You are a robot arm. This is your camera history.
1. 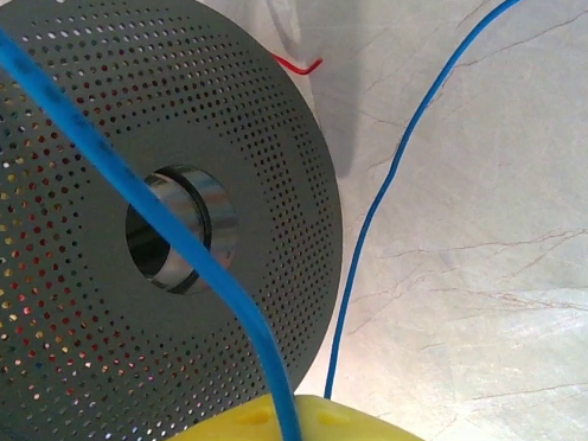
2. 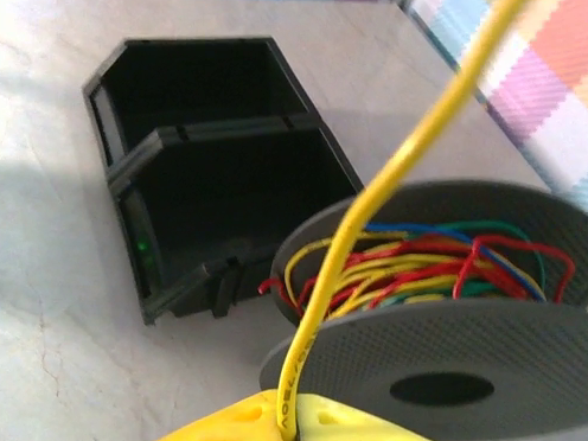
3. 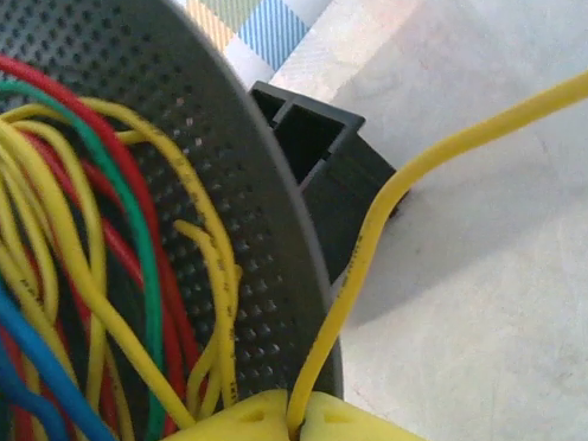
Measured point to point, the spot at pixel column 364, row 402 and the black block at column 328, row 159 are 15.8 centimeters apart.
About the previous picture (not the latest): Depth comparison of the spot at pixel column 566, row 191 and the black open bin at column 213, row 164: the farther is the spot at pixel column 566, row 191.
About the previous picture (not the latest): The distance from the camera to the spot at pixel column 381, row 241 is 24.2 centimeters.
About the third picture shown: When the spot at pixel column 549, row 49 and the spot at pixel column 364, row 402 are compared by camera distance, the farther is the spot at pixel column 549, row 49.
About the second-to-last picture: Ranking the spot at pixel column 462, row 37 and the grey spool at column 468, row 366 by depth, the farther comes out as the spot at pixel column 462, row 37.
